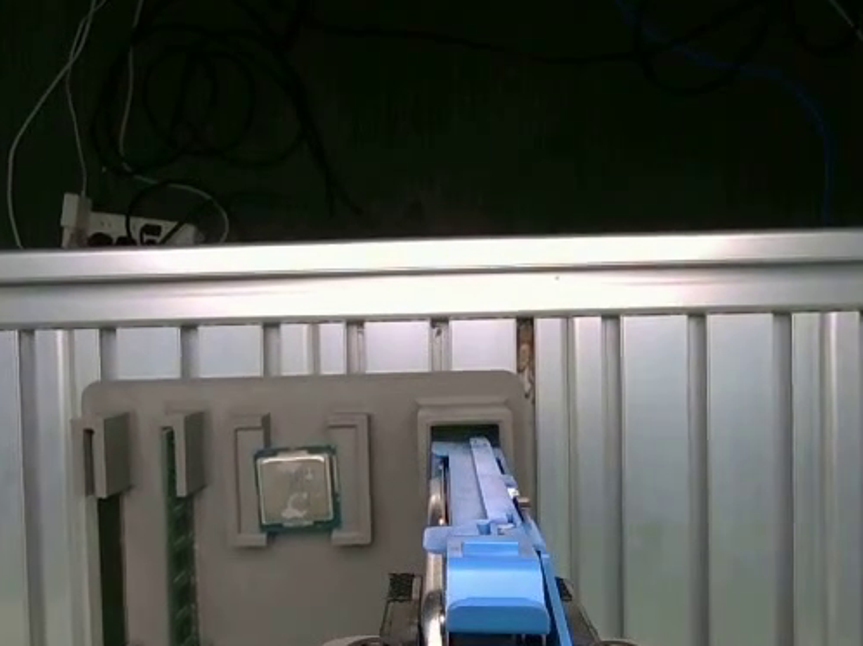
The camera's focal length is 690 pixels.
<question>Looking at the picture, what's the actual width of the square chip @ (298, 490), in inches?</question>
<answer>roughly 1.4 in</answer>
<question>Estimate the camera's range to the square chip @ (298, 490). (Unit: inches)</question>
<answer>roughly 12.0 in</answer>
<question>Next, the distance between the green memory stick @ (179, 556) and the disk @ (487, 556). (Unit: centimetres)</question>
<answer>roughly 22.4 cm</answer>
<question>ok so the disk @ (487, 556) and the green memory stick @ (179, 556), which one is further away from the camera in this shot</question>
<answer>the green memory stick</answer>
